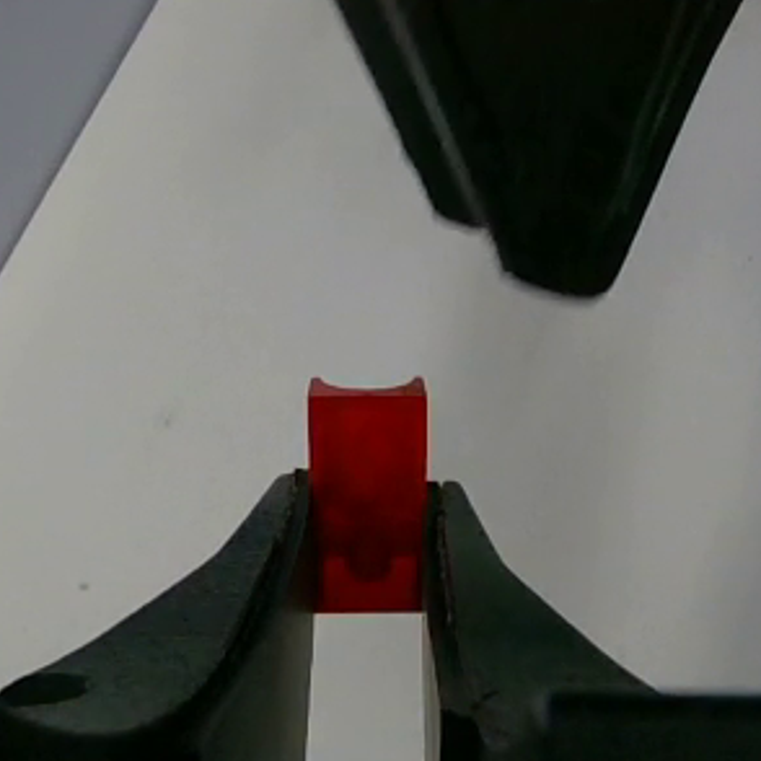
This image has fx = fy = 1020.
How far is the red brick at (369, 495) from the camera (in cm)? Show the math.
Actual size: about 1.5 cm
Opposite edges: (311, 495), (425, 495)
Size in the image = 425 - 311 = 114 px
Distance = focal length * actual size / size in the image = 1020 * 1.5 / 114 = 13.4 cm
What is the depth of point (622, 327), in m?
0.412
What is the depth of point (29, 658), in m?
0.442
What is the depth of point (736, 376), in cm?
38.9
